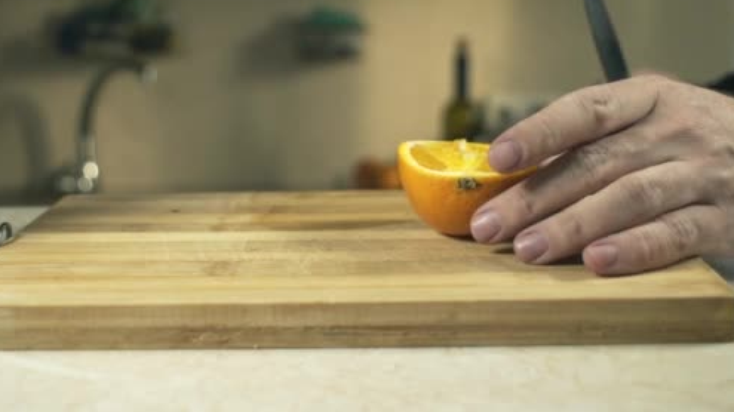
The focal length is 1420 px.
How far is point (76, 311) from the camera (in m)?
0.696
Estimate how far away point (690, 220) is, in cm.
76.2
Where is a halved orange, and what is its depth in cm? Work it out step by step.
Location: (450, 181)
Opposite edges: (399, 172), (530, 174)
Size in the image = sqrt((530 - 399)^2 + (174 - 172)^2) = 131 px
Real size ≈ 7.3 cm
Depth = focal length * real size / size in the image = 1420 * 7.3 / 131 = 79.1 cm
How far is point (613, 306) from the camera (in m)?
0.691
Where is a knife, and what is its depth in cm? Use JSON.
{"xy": [602, 28], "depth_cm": 86.4}
